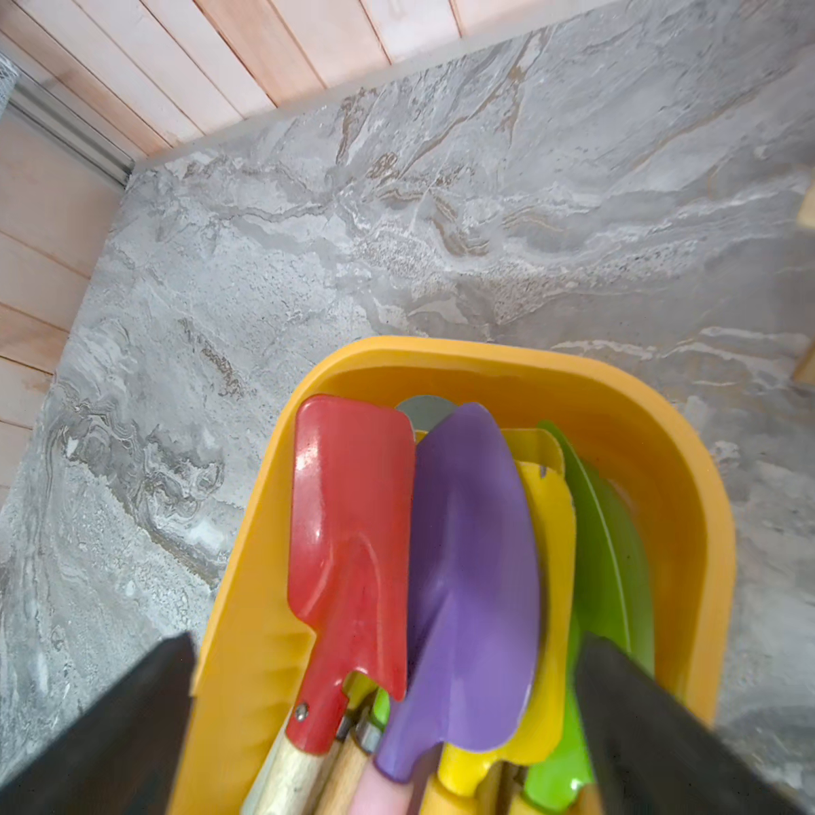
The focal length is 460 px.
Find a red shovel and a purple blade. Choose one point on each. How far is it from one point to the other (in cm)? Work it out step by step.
Red shovel: at (353, 477), depth ≈ 14.1 cm
Purple blade: at (452, 626), depth ≈ 13.1 cm
Gap across the image ≈ 4.8 cm
Depth gap = 14.1 - 13.1 = 1.0 cm
Straight-line distance = √(gap across the image² + depth gap²) = √(4.8² + 1.0²) = 4.9 cm
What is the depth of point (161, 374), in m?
0.388
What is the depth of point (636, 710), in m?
0.074
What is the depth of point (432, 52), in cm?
33.1
